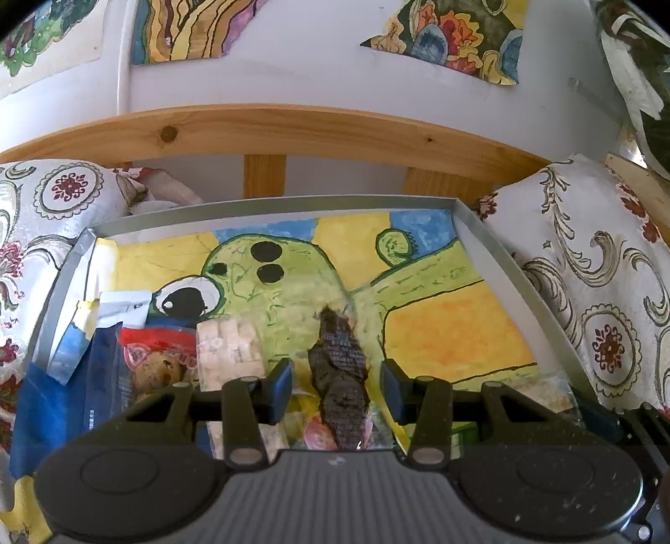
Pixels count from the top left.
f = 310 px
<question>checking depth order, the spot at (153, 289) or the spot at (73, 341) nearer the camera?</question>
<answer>That would be the spot at (73, 341).</answer>
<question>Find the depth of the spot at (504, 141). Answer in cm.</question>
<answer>It's 38.3 centimetres away.</answer>
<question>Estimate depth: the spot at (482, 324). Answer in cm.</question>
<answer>Estimated at 21.6 centimetres.</answer>
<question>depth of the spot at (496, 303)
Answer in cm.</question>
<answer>Maybe 23.1 centimetres.</answer>
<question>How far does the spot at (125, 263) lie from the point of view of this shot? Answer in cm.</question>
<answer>Roughly 21.2 centimetres.</answer>
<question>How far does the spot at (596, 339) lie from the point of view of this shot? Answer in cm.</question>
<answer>Its depth is about 19.6 centimetres.</answer>
